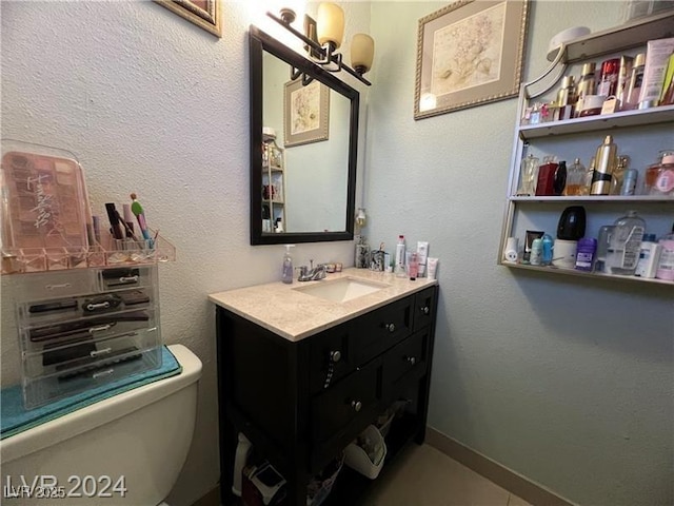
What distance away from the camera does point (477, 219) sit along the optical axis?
119 centimetres

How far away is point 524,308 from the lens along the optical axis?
111 cm

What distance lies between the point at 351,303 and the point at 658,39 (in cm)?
124

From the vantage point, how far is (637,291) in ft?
2.90

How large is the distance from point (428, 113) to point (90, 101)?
4.22 feet

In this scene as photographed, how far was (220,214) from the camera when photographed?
3.12 ft

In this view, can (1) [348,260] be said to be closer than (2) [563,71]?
No

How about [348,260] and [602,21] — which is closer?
[602,21]

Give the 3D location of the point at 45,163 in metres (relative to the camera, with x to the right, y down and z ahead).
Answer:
(-0.62, -0.19, 0.56)

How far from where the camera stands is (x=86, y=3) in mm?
642

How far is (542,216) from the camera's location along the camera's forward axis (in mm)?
1032

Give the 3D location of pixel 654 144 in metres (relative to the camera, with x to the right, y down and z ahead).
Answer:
(1.02, -0.35, 0.83)

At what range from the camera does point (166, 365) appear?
701mm

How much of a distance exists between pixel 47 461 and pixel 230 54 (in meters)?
1.19

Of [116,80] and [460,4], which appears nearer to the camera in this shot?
[116,80]

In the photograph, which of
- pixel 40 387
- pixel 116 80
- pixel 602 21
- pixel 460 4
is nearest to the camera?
pixel 40 387

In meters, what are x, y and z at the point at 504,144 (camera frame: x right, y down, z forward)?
(0.71, -0.46, 1.10)

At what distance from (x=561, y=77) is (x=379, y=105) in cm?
80

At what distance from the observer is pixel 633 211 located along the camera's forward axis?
0.86 metres

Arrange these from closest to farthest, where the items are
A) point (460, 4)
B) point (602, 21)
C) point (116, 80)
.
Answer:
point (116, 80) → point (602, 21) → point (460, 4)

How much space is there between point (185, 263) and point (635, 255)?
4.80 feet

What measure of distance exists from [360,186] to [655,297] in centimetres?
128

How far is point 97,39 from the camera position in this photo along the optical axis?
666 millimetres
